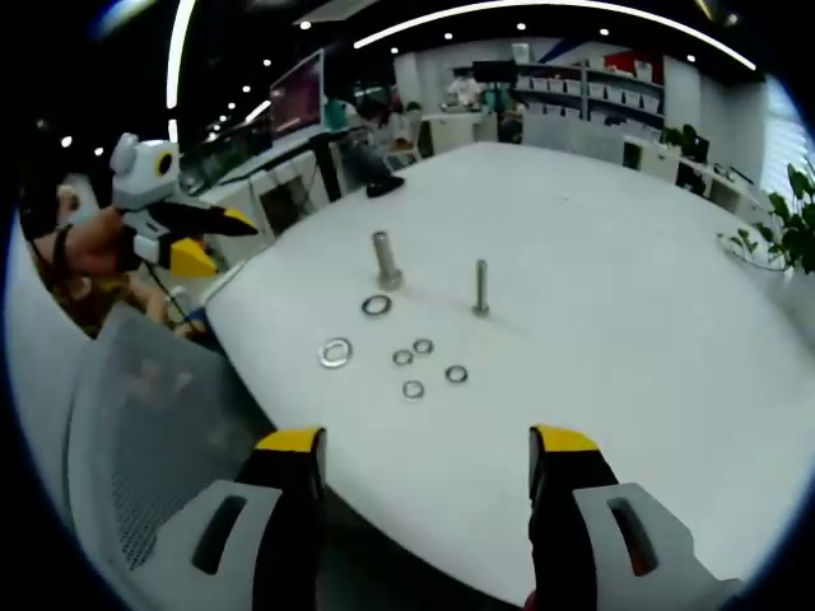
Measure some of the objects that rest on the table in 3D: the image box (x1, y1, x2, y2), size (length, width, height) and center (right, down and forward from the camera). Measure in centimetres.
1. metal bolt: [472, 260, 489, 317]; [1.6, 0.7, 5.8]; [6.9, -1.3, 24.5] cm

